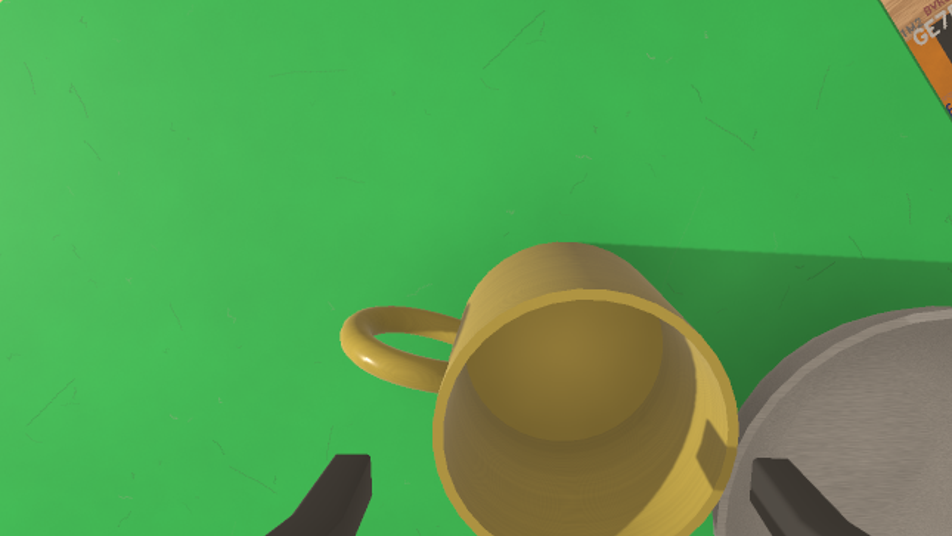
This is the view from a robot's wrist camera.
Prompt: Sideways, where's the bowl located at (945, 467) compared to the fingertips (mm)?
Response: Centering the tool tip on the bowl located at (945, 467) calls for a sideways translation of 165 mm to the right.

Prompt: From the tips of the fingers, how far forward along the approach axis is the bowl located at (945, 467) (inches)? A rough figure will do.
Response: Only counting the approach direction, the bowl located at (945, 467) is forward of the fingertip plane by 4 in.

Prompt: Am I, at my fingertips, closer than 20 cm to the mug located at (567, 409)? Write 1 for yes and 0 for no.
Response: 1

